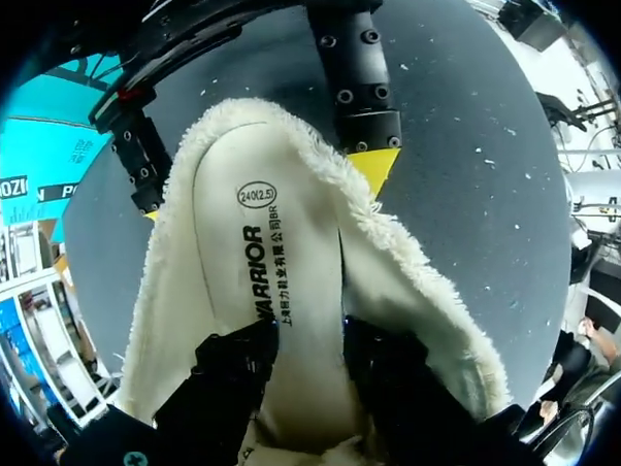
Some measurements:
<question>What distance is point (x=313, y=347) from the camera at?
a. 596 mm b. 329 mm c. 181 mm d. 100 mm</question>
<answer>d</answer>
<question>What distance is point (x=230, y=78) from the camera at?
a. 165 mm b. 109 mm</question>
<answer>b</answer>
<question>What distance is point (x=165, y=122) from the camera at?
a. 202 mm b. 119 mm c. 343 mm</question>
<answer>b</answer>
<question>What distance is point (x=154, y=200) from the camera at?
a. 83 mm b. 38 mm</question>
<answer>a</answer>
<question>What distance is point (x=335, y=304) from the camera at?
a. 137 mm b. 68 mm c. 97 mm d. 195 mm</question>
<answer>c</answer>
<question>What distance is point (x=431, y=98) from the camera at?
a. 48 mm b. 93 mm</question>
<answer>b</answer>
